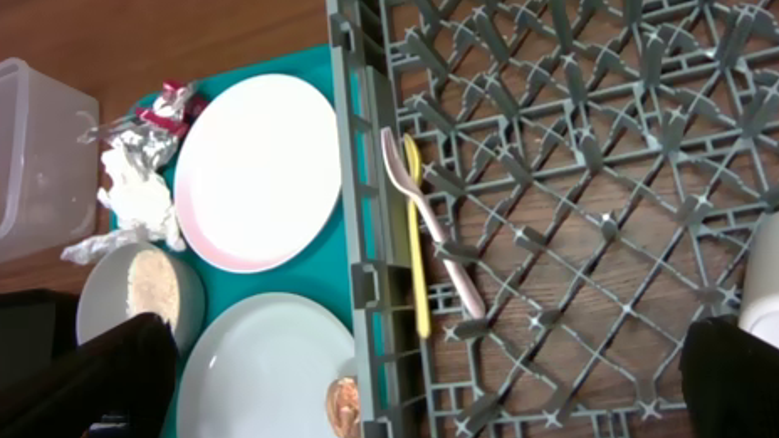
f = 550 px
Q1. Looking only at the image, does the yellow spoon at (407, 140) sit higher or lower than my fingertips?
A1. Higher.

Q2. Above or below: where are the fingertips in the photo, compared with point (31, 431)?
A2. Above.

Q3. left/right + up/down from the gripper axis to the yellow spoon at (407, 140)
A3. Left by 1.9 centimeters; down by 11.1 centimeters.

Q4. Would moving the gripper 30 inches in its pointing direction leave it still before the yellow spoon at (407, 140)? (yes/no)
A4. No.

